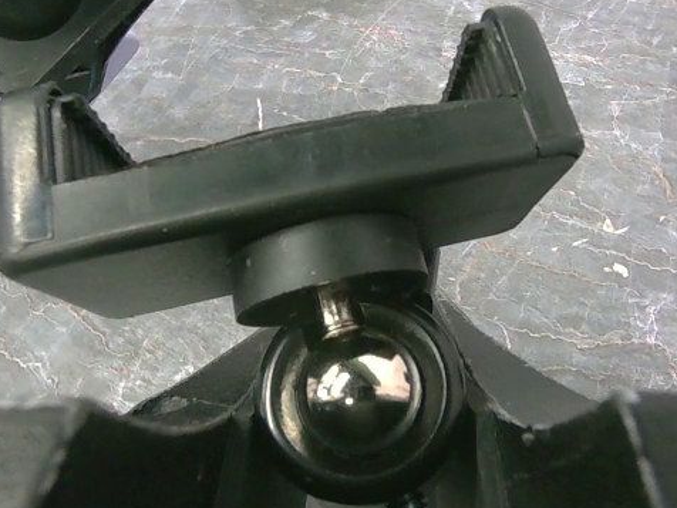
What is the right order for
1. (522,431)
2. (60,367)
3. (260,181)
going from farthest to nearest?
(60,367), (260,181), (522,431)

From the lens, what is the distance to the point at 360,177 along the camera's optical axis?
67 millimetres

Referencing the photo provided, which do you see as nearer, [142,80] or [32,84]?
[32,84]

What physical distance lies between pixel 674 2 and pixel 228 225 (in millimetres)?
396

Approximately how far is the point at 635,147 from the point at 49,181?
0.302 meters

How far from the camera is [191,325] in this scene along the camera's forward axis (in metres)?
0.299

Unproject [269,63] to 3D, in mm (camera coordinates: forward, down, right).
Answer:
(401, -139, -50)

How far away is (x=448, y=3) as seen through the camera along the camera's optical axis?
391mm

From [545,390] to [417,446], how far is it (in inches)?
0.88

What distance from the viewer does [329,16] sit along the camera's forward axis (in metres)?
0.415

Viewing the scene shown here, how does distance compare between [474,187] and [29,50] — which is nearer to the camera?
[474,187]

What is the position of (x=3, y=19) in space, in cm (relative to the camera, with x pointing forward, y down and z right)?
(20.8, -8.7, -12.4)

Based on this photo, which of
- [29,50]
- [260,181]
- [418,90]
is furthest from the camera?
[418,90]

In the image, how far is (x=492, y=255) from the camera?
278mm

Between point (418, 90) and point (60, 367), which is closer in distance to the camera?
point (60, 367)

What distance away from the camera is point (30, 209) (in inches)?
2.58

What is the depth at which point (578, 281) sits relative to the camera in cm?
26.0

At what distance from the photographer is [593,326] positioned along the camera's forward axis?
24.7 centimetres

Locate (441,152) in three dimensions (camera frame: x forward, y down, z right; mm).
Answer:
(68, -13, 13)

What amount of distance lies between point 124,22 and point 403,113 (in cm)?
23.4

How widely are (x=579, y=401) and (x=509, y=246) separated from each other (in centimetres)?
20.8

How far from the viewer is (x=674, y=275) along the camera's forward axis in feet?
0.819

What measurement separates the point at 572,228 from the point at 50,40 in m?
0.254
